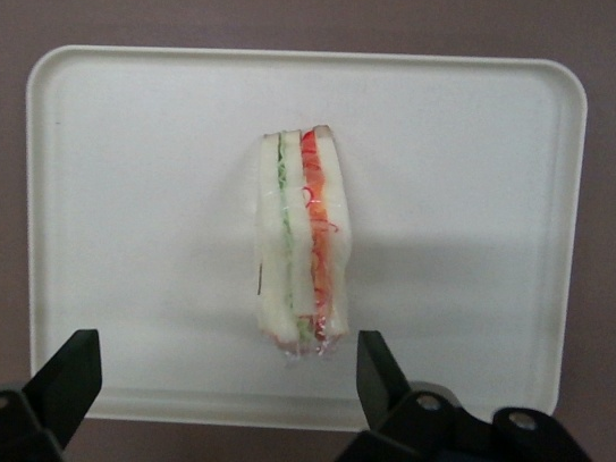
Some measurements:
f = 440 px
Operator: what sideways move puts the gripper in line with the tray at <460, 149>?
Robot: 14.6 cm to the right
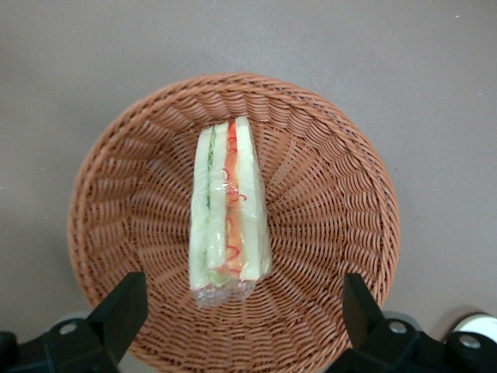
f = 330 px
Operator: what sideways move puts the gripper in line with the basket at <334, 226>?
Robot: 7.6 cm to the right
